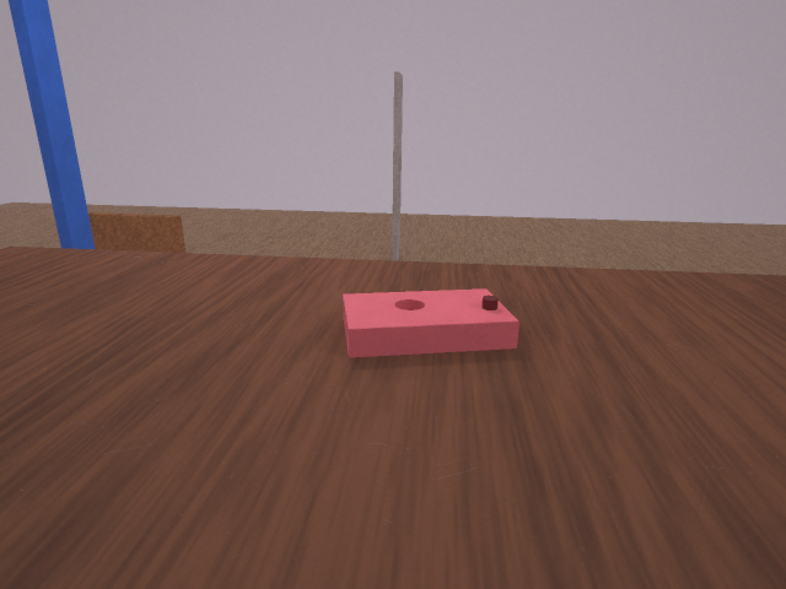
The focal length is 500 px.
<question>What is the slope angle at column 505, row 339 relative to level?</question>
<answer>About 90°.</answer>
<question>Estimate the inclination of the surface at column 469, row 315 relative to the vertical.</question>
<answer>About 90°.</answer>
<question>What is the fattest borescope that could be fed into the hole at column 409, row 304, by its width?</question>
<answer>About 2.5 cm.</answer>
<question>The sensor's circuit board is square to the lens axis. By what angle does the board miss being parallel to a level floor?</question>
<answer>About 71°.</answer>
